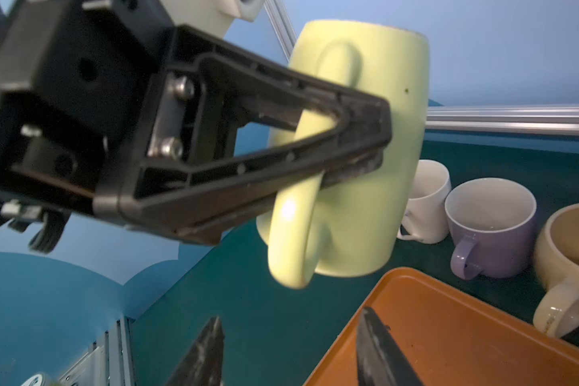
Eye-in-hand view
Along the image's vertical axis, the mug at pixel x=488, y=205 is displaced from the orange tray at pixel x=510, y=380 in this direction: up.
The correct sideways move for the gripper to avoid the orange tray at pixel x=510, y=380 is to the left.
As seen in the photo, from the gripper the mug at pixel x=488, y=205 is off to the right.
